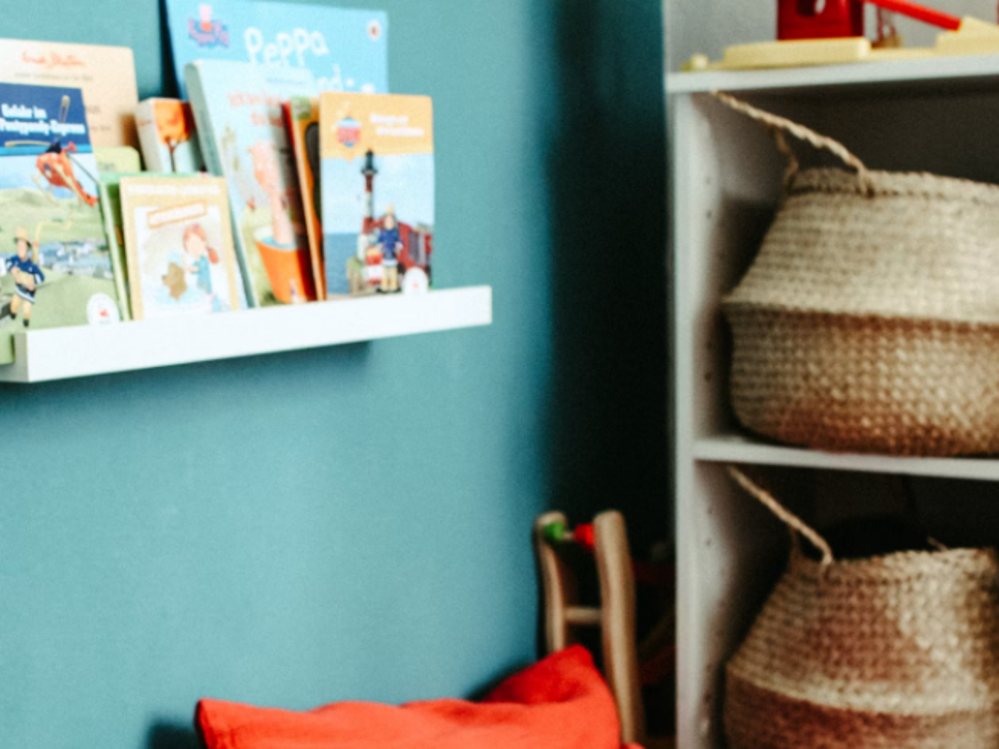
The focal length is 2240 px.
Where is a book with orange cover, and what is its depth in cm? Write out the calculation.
Pixel: (309, 178)
Endpoints: (301, 98), (321, 298)
Size in pixels = √((321 − 301)² + (298 − 98)²) = 201 px
True size ≈ 15.9 cm
Distance from the camera = focal length × true size ÷ size in pixels = 2240 × 15.9 ÷ 201 = 177.2 cm
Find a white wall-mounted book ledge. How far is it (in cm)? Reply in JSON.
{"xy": [190, 335], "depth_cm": 160.5}
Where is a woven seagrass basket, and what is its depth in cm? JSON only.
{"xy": [891, 684], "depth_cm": 206.7}
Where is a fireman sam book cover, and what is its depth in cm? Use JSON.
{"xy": [22, 208], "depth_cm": 151.4}
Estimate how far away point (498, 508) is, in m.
2.19
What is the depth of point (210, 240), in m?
1.65
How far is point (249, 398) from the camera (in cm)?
183.4
